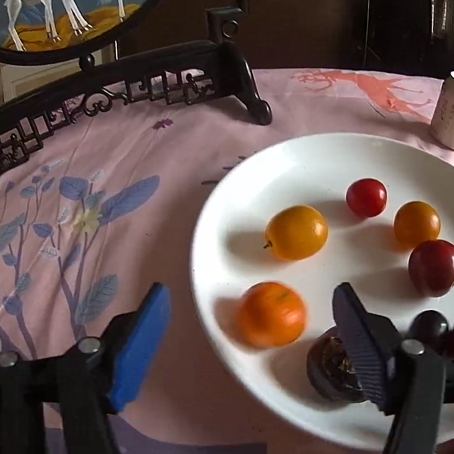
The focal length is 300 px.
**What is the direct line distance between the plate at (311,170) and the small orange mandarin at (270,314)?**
14.8 centimetres.

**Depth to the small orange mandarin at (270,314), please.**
14.1 centimetres.

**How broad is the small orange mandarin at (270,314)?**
3.5 centimetres.

